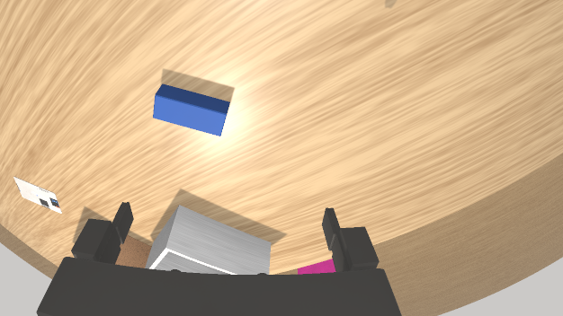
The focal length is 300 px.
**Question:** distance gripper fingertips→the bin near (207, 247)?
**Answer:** It measures 19 cm.

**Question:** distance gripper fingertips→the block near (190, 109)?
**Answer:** It measures 11 cm.

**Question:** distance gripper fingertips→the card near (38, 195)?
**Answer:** It measures 39 cm.

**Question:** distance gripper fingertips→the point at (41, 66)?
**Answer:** It measures 24 cm.

